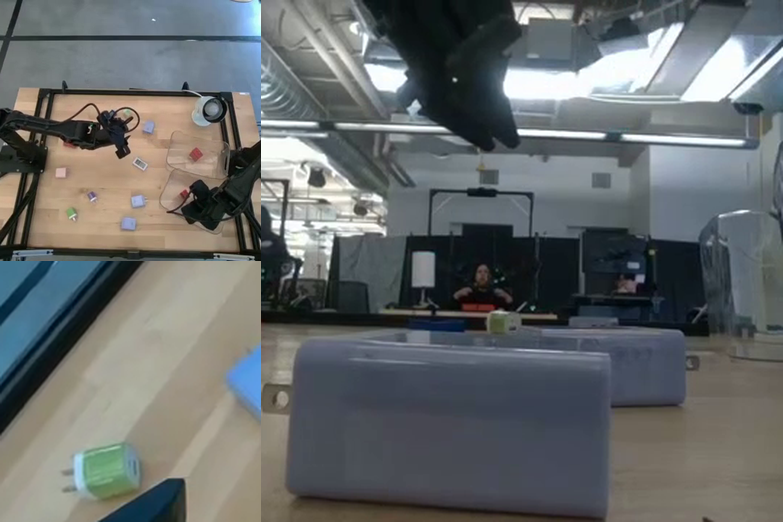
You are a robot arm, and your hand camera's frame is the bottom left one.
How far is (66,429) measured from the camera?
0.390 meters

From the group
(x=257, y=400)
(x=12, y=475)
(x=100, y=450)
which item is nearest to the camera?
(x=257, y=400)

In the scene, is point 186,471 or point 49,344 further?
point 49,344

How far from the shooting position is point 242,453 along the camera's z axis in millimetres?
319

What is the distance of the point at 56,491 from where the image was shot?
0.364 m

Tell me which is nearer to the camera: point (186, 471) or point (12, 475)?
point (186, 471)

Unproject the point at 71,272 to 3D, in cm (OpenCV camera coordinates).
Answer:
(-20.0, -43.0, 188.9)

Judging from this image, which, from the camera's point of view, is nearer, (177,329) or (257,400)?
(257,400)

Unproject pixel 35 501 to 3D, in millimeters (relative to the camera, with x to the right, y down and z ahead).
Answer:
(-65, 78, 367)

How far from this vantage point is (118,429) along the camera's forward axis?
370mm

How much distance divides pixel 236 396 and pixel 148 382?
72mm

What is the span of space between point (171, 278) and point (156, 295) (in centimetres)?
2.0

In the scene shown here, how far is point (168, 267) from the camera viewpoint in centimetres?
44.1

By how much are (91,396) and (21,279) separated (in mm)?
1674

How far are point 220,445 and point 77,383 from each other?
0.137 meters

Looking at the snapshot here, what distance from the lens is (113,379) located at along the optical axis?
0.398m

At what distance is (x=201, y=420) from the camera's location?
34.5 centimetres

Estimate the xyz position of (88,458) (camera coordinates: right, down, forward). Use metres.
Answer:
(-0.026, 0.044, 0.332)

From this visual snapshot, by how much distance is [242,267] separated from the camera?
406mm

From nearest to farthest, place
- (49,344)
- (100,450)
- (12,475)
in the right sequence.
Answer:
(100,450)
(12,475)
(49,344)

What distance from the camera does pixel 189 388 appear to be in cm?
36.4

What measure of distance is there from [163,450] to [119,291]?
0.168 meters

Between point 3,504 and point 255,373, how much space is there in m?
0.204
